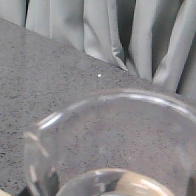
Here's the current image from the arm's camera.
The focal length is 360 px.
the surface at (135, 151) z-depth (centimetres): 12.5
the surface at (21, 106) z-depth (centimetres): 44.7
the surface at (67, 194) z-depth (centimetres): 12.5
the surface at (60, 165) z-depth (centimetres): 11.7
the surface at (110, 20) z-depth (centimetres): 53.8
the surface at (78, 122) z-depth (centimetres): 11.3
